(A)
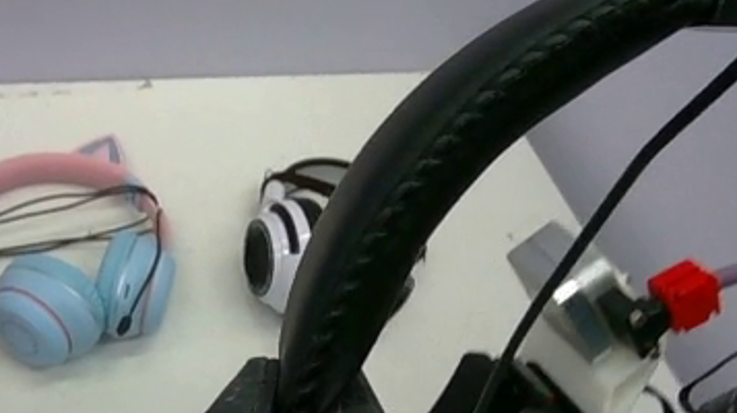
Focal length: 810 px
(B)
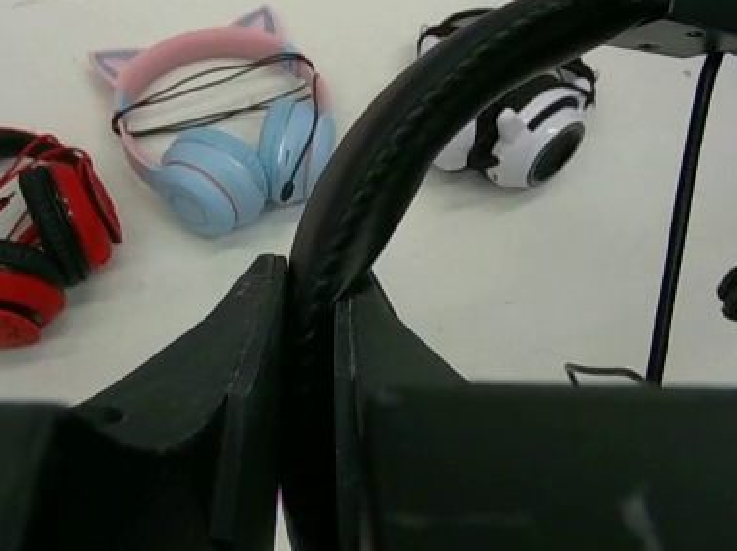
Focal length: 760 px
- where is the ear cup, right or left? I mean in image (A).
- left
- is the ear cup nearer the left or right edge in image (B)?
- left
